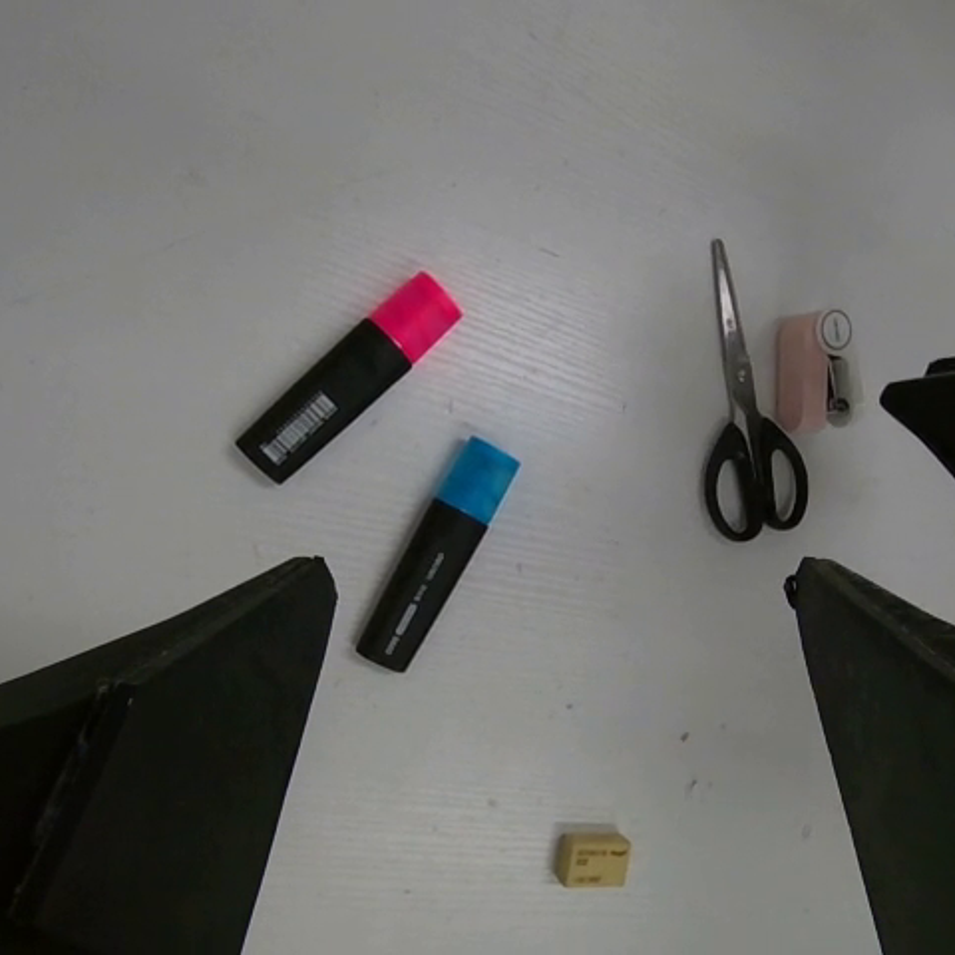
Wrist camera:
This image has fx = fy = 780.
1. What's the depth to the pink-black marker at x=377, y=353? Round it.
31 centimeters
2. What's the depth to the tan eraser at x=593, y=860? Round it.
37 centimeters
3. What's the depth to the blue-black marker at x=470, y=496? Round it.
33 centimeters
